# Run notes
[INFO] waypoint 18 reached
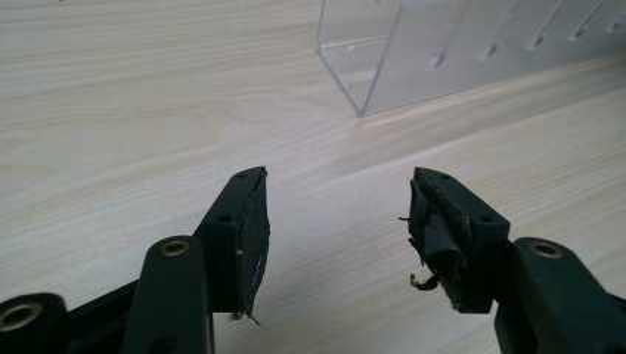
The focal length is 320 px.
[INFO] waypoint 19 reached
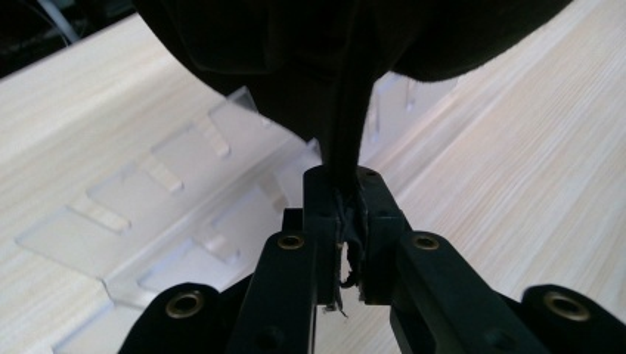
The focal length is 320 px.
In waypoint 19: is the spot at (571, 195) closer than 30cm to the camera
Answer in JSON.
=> {"result": true}
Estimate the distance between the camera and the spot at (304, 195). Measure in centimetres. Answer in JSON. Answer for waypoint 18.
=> {"result_cm": 16}
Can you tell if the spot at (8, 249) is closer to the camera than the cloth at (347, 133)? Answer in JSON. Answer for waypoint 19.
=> {"result": false}
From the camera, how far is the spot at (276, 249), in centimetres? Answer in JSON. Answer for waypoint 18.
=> {"result_cm": 15}
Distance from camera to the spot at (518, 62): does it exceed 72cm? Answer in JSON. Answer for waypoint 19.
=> {"result": false}
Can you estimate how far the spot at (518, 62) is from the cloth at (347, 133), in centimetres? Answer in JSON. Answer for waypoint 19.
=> {"result_cm": 29}
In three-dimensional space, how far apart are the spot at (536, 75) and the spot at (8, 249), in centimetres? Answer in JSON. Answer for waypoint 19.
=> {"result_cm": 45}
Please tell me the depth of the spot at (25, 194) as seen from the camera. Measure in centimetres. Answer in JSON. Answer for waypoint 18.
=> {"result_cm": 15}
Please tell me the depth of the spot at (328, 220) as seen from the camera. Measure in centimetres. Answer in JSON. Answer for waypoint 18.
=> {"result_cm": 16}
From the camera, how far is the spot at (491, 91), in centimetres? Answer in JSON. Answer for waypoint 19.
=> {"result_cm": 27}
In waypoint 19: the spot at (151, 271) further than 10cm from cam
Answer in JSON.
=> {"result": true}
